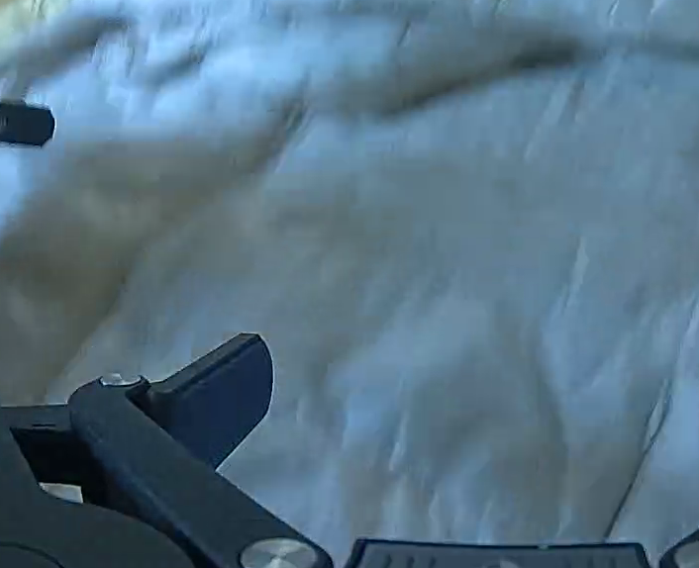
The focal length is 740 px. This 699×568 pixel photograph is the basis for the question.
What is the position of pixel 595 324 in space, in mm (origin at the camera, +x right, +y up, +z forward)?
(66, -12, 192)

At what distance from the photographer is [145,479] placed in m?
0.077

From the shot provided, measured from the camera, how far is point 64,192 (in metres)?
0.282

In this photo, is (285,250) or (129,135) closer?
(285,250)

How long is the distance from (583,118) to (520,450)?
12.3 cm

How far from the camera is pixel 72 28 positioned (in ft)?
1.314

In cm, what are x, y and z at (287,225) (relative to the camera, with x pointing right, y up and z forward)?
(-2.1, 1.9, 24.5)

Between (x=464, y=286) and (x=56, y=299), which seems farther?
(x=56, y=299)

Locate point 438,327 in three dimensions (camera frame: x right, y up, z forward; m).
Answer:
(0.024, -0.012, 0.203)

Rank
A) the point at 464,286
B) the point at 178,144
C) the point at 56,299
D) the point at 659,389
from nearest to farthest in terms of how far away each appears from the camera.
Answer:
the point at 659,389 → the point at 464,286 → the point at 56,299 → the point at 178,144

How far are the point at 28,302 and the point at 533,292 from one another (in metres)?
0.173

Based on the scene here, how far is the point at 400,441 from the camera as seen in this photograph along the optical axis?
0.184m

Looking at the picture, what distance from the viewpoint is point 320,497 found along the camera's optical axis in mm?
179

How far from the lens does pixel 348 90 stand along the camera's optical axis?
0.273 meters

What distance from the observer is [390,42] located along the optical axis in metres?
0.265

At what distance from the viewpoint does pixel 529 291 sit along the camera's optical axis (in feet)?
0.669

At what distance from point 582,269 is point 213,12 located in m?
0.219

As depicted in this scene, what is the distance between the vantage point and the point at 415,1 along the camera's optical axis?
0.261 metres

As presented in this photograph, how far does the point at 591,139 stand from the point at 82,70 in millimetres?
285

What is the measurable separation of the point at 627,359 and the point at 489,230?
61 mm

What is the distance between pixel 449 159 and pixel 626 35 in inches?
3.08

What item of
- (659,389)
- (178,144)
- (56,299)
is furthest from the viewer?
(178,144)

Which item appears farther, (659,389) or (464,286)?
(464,286)
